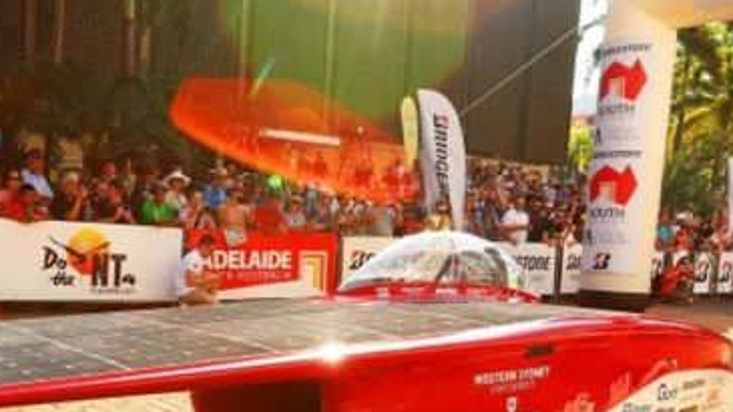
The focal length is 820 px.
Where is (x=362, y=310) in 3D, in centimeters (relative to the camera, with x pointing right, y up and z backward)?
(-2, -64, -504)

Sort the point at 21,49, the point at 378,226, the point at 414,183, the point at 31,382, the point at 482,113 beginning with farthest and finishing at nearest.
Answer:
the point at 482,113, the point at 21,49, the point at 414,183, the point at 378,226, the point at 31,382

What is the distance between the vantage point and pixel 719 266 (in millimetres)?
18176

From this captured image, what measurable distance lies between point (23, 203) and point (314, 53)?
17.8 m

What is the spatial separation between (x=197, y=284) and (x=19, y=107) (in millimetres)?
9302

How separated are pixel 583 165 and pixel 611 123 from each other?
4953 cm

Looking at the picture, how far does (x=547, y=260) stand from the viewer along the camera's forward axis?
47.5 ft

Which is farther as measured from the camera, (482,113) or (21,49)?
(482,113)

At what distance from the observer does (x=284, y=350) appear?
370 cm

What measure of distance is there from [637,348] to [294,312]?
2086mm

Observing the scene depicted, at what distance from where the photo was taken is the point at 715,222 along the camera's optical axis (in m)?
20.7

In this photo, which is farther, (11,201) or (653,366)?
(11,201)

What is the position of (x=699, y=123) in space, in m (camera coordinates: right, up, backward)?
(11.40, 2.81, -27.61)

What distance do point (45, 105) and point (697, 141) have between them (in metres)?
27.4

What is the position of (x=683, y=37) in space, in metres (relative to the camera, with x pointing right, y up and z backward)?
(9.98, 5.30, -25.43)

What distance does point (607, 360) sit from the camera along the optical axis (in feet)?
15.3

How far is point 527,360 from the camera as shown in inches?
168

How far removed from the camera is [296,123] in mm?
25766

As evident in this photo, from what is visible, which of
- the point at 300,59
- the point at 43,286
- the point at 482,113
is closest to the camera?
the point at 43,286

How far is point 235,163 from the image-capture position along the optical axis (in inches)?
833

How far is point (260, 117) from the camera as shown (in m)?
24.9

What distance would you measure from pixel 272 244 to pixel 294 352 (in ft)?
25.3

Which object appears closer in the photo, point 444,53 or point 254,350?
point 254,350
